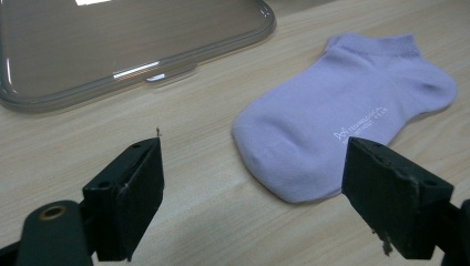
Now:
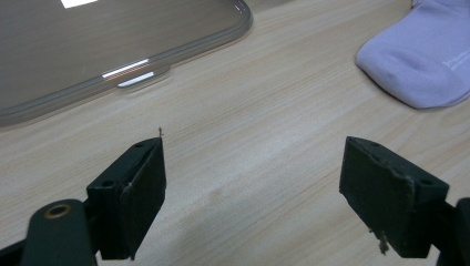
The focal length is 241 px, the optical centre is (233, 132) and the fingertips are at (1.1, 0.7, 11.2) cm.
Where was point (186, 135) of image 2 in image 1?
[211, 131]
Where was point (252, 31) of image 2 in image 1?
[275, 34]
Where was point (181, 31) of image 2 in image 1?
[206, 32]
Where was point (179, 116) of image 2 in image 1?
[204, 112]
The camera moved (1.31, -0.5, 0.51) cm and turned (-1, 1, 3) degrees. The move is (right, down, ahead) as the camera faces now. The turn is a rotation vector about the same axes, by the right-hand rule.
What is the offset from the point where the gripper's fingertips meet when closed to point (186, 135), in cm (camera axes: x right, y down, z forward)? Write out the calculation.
In image 1: (211, 131)
Lens distortion: small
Without the rotation = (211, 131) rotated by (1, -1, -3) degrees = (207, 128)
Disparity in x = 207 - 186 = 21 px
Pixels from centre = 207 - 233 = -26 px
Depth = (focal length × move right - pixels from centre × move ahead) / disparity = (241 × 1.31 - (-26) × 0.51) / 21 = (315.71 - (-13.26)) / 21 = 328.97 / 21 = 15.7 cm
Right of the camera = (x - centre x) × depth / focal length = (186 - 233) × 15.7 / 241 = -3.1 cm
Down from the camera = (y - centre y) × depth / focal length = (135 - 132) × 15.7 / 241 = 0.2 cm
From the fingertips = (right, down, depth) - fingertips = (-3.1, 0.2, 15.7) - (1.1, 0.7, 11.2) = (-4.2, -0.5, 4.5) cm
Between the fingers? no
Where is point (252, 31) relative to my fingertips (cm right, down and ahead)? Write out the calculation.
In image 1: (275, 34)
Lens distortion: small
Without the rotation = (275, 34) rotated by (1, -1, -3) degrees = (266, 27)
Disparity in x = 266 - 252 = 14 px
Pixels from centre = 266 - 233 = 33 px
Depth = (focal length × move right - pixels from centre × move ahead) / disparity = (241 × 1.31 - 33 × 0.51) / 14 = (315.71 - 16.83) / 14 = 298.88 / 14 = 21.3 cm
Right of the camera = (x - centre x) × depth / focal length = (252 - 233) × 21.3 / 241 = 1.7 cm
Down from the camera = (y - centre y) × depth / focal length = (31 - 132) × 21.3 / 241 = -8.9 cm
From the fingertips = (right, down, depth) - fingertips = (1.7, -8.9, 21.3) - (1.1, 0.7, 11.2) = (0.6, -9.6, 10.1) cm
Between the fingers? no
